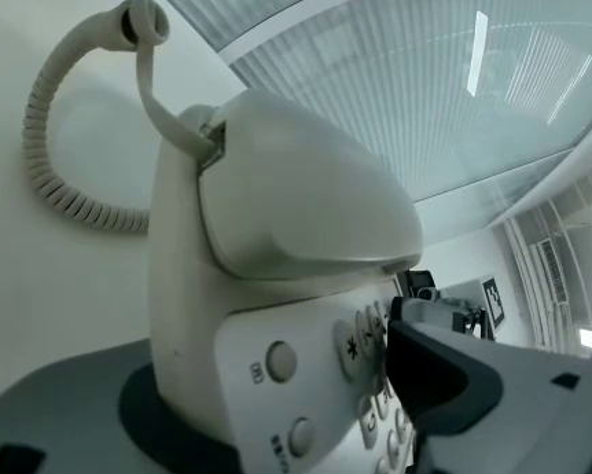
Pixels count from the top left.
| lens-to-point at (507,296) distance (mm) | 2127 |
| estimated depth of the point at (488,254) (mm) | 2306 |
| line length the point at (488,254) to the point at (420,197) (mm) | 2516 |
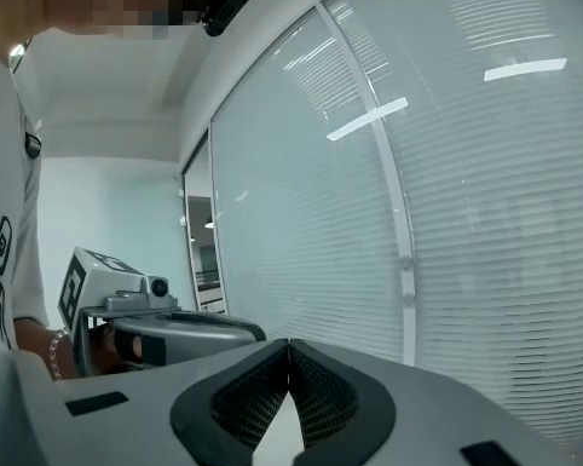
| lens-to-point at (346,327) distance (mm) | 510 |
| estimated depth of the point at (382,322) (mm) | 436 |
| line length the point at (336,316) to the point at (404,309) (mm) | 213 |
